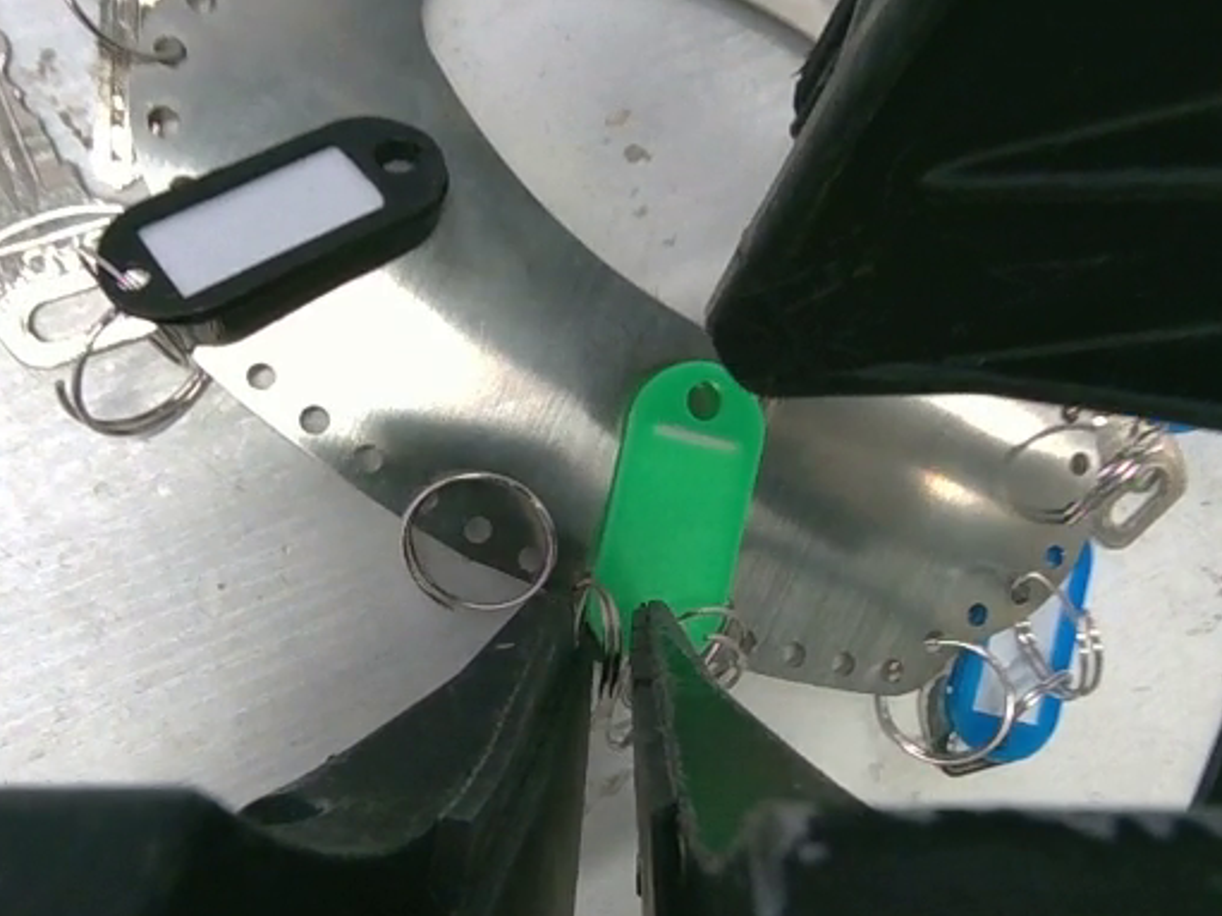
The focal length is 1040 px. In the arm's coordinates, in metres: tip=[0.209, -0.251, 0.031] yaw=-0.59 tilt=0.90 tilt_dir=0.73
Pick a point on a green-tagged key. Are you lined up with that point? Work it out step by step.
Green-tagged key: at (675, 522)
Going straight down, the gripper lands at: (586, 609)
Gap right in the image: about 0.014 m
Gap up in the image: about 0.013 m
Image right, in the arm's axes = (cos(yaw), sin(yaw)) = (cos(-0.59), sin(-0.59)) = (0.831, -0.556)
Image up, in the arm's axes = (-sin(yaw), cos(yaw)) = (0.556, 0.831)
Move = gap right * image right + gap up * image up = 0.014 * (0.831, -0.556) + 0.013 * (0.556, 0.831) = (0.019, 0.003) m
New position = tip + move = (0.209, -0.251) + (0.019, 0.003) = (0.228, -0.248) m
Distance to move = sqrt(0.019^2 + 0.003^2) = 0.019 m
Lined up (within 0.02 m)? 0.019 < 0.02, so yes
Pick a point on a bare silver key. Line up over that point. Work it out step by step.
Bare silver key: at (34, 175)
Going straight down, the gripper lands at: (586, 609)
Gap right in the image: about -0.077 m
Gap up in the image: about 0.061 m
Image right, in the arm's axes = (cos(yaw), sin(yaw)) = (cos(-0.59), sin(-0.59)) = (0.831, -0.556)
Image up, in the arm's axes = (-sin(yaw), cos(yaw)) = (0.556, 0.831)
Move = gap right * image right + gap up * image up = -0.077 * (0.831, -0.556) + 0.061 * (0.556, 0.831) = (-0.030, 0.094) m
New position = tip + move = (0.209, -0.251) + (-0.030, 0.094) = (0.179, -0.157) m
Distance to move = sqrt((-0.030)^2 + 0.094^2) = 0.099 m
Lined up already (within 0.02 m)? 0.099 >= 0.02, so no
